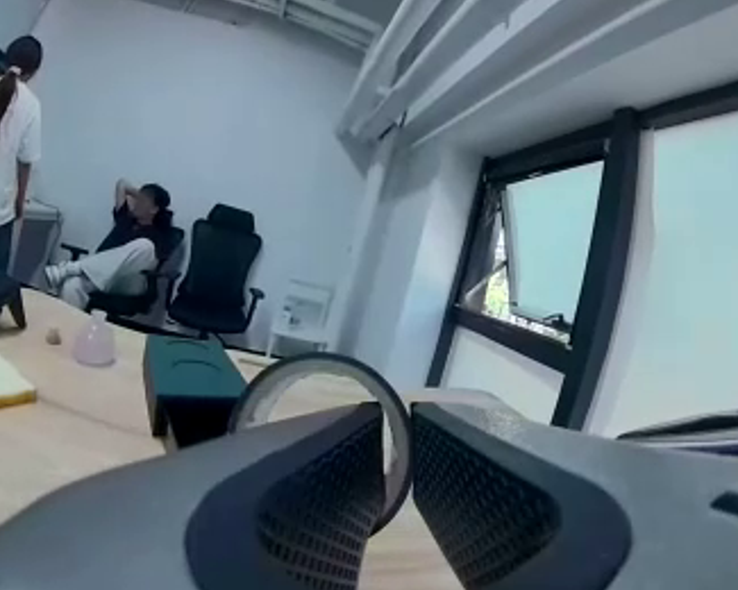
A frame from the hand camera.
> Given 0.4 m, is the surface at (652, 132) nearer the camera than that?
Nope
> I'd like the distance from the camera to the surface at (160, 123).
2.29 m
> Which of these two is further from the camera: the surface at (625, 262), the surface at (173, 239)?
The surface at (173, 239)
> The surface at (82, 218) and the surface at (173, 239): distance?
0.85 m
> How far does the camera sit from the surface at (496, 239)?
1.85 m
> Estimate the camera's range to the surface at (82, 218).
2.24 m
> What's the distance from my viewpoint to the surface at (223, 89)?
2.38 m
